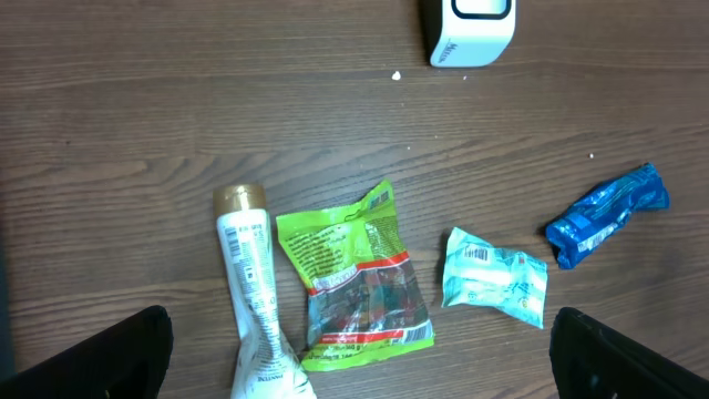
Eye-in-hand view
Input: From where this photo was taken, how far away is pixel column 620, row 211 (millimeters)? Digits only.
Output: 427
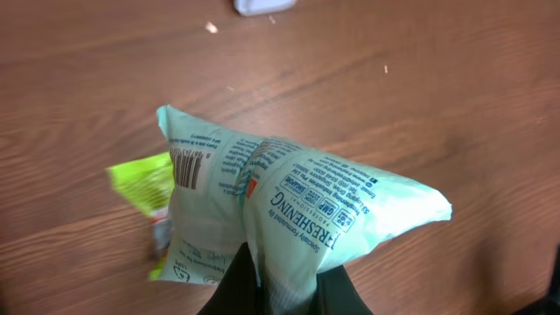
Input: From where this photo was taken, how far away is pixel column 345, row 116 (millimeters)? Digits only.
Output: 435
